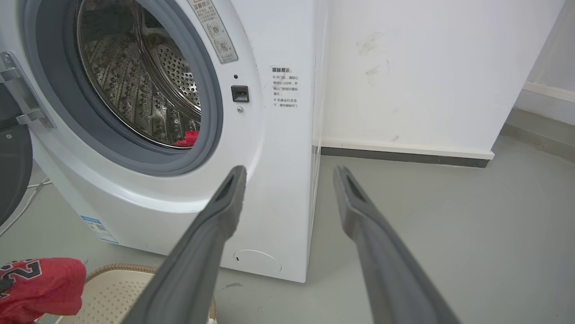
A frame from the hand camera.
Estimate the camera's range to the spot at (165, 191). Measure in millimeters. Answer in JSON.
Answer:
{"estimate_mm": 452}
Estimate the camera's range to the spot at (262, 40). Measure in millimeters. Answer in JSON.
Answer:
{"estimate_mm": 234}
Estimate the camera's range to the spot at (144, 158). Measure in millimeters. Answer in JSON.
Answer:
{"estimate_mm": 435}
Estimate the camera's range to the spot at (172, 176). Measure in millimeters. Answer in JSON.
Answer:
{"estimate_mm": 424}
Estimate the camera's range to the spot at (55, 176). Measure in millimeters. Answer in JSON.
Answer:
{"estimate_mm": 476}
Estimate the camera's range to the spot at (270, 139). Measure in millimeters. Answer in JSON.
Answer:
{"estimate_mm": 304}
